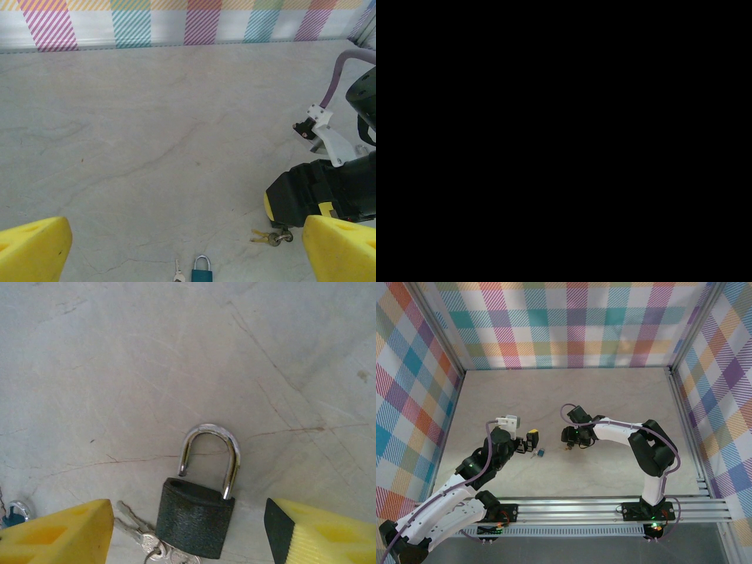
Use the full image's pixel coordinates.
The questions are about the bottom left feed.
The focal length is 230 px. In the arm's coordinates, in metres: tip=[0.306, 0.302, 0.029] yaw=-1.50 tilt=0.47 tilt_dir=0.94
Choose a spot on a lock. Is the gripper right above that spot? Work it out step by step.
Lock: at (194, 516)
Going straight down, the gripper lands at: (190, 509)
Offset right in the picture ≈ 0.002 m
Offset up in the picture ≈ -0.003 m
Picture right, in the arm's axes = (cos(yaw), sin(yaw)) = (cos(-1.50), sin(-1.50)) = (0.071, -0.997)
Picture up, in the arm's axes = (-sin(yaw), cos(yaw)) = (0.997, 0.071)
Move = offset right × picture right + offset up × picture up = 0.002 × (0.071, -0.997) + (-0.003) × (0.997, 0.071) = (-0.003, -0.002) m
New position = tip + move = (0.306, 0.302) + (-0.003, -0.002) = (0.303, 0.300) m
Distance to move = √((-0.003)² + (-0.002)²) = 0.004 m
Lined up (within 0.02 m)? 0.004 < 0.02, so yes
